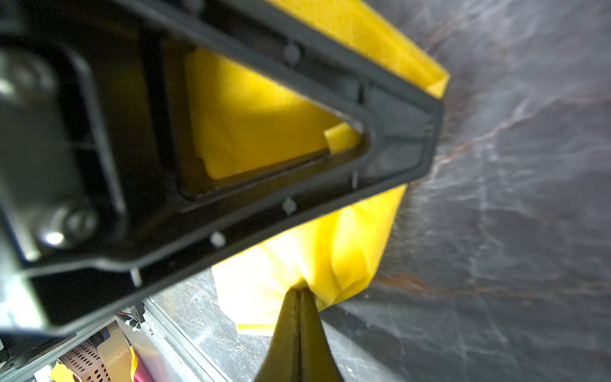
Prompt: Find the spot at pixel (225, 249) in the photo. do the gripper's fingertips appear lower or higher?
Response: Lower.

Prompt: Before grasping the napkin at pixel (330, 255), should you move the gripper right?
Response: Yep.

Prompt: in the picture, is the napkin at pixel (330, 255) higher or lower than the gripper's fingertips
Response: Higher.

